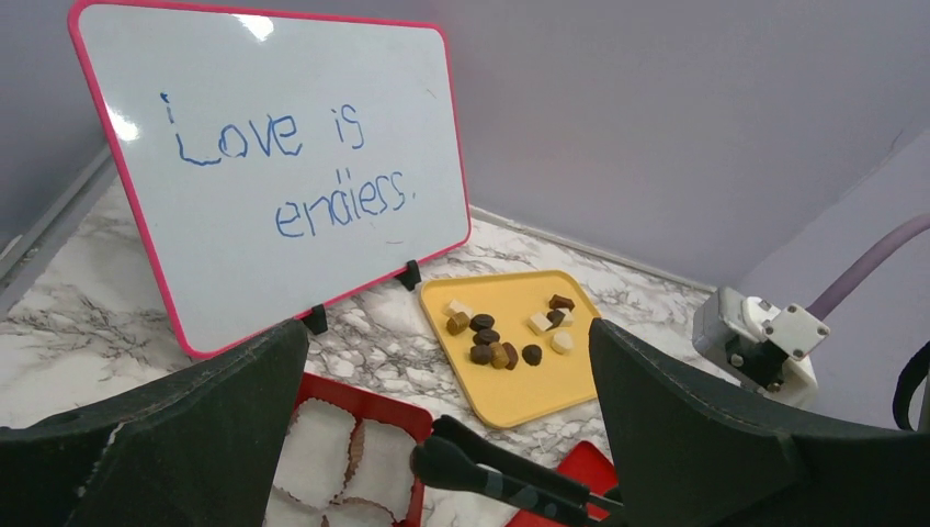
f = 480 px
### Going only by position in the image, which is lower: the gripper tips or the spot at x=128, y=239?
the gripper tips

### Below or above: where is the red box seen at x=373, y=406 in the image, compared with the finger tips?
below

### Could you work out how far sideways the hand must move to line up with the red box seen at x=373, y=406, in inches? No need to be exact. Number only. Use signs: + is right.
-3

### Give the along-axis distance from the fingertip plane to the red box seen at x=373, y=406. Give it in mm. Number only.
109

